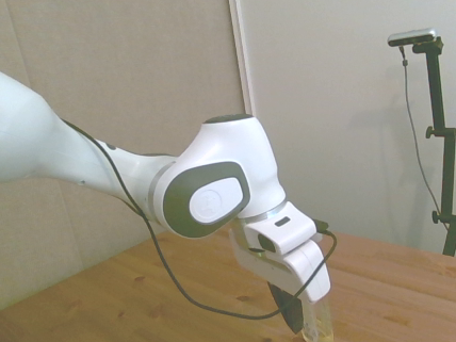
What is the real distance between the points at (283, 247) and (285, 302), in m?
0.146
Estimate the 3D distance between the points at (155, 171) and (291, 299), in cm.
27.2
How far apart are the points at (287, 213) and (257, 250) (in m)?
0.071
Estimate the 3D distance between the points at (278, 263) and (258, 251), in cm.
3.3
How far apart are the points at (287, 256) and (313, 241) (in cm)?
4.3
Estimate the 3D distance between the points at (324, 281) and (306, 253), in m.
0.047
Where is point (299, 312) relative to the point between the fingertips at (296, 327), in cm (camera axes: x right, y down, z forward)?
0.4, -3.0, -2.0
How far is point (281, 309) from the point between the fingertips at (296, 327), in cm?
4.1
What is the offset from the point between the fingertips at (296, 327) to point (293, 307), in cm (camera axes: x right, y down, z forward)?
-0.6, -4.3, -3.2
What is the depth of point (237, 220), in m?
0.566
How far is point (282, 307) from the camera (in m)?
0.642
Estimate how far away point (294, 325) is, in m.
0.638
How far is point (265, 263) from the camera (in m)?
0.610
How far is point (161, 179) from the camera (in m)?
0.506
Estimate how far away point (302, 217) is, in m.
0.561
